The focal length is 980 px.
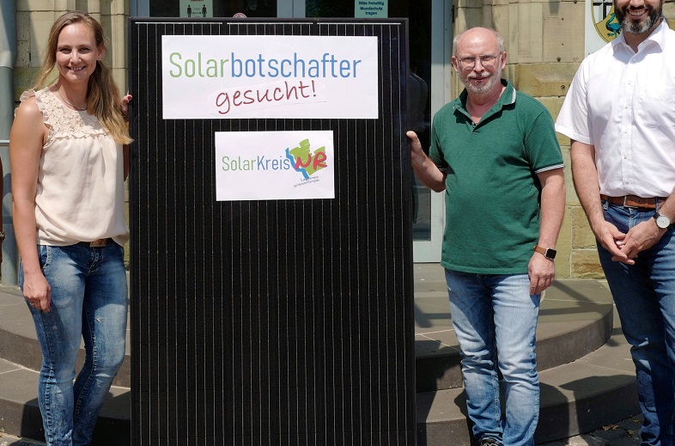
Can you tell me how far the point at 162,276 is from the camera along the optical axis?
390cm

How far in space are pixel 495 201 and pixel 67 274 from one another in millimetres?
1715

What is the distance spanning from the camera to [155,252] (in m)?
3.89

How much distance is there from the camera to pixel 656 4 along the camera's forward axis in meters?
3.71

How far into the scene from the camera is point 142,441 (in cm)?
390

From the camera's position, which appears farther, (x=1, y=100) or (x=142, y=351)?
(x=1, y=100)

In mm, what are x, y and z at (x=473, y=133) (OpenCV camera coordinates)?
(552, -363, 3997)

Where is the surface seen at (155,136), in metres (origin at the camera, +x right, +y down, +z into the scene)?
(-0.72, -0.34, 3.85)

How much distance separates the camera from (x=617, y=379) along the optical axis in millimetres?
5153

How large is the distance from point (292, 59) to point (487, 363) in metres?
1.50

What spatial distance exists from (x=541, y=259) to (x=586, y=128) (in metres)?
0.56

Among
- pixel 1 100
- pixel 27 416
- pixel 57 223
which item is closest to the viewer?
pixel 57 223

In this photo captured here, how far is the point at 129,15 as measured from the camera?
24.3ft

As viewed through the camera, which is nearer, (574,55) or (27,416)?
(27,416)

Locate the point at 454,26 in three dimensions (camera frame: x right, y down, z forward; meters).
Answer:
(0.89, -1.50, 7.52)

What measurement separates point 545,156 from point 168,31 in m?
1.57

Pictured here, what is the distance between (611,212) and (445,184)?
695 mm

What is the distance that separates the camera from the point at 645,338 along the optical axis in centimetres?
398

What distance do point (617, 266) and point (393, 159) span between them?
990mm

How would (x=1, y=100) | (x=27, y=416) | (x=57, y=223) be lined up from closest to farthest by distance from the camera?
(x=57, y=223) < (x=27, y=416) < (x=1, y=100)

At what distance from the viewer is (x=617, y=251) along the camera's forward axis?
12.3 ft

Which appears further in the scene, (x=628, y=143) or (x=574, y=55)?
(x=574, y=55)

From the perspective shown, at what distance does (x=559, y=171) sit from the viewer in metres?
3.93
